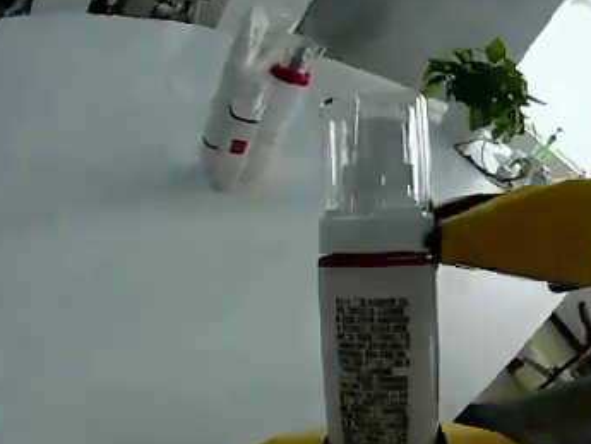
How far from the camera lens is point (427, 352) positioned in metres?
0.074

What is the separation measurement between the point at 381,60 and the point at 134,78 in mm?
2766

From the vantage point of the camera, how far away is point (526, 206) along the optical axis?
0.063 metres

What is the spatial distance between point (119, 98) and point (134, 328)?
1.191ft

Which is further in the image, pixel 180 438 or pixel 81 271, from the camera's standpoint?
pixel 81 271

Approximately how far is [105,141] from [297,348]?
30.4cm

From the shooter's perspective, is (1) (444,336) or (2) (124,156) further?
(2) (124,156)

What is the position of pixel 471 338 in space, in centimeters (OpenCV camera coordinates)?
(17.7, 11.8, 32.3)

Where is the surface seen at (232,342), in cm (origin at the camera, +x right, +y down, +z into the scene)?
(-4.5, 7.9, 23.5)

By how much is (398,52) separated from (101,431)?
3127 mm

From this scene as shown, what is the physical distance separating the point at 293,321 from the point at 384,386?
0.648 ft

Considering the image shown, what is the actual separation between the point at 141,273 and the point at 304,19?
144.81 inches

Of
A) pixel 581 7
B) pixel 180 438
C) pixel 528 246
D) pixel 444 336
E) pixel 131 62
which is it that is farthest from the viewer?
pixel 581 7

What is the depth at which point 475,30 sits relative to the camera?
2.234m

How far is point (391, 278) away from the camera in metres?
0.075

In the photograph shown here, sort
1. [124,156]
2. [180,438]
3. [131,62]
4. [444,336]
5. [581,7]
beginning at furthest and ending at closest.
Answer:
[581,7], [131,62], [124,156], [444,336], [180,438]

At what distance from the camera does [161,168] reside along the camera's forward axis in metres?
0.361

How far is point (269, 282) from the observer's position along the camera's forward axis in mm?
294

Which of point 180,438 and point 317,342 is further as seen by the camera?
point 317,342

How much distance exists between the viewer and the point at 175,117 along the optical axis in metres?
0.458

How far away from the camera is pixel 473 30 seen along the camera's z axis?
2.246m

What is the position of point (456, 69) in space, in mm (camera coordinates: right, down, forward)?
(472, -491, 980)

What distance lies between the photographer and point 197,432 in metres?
0.177
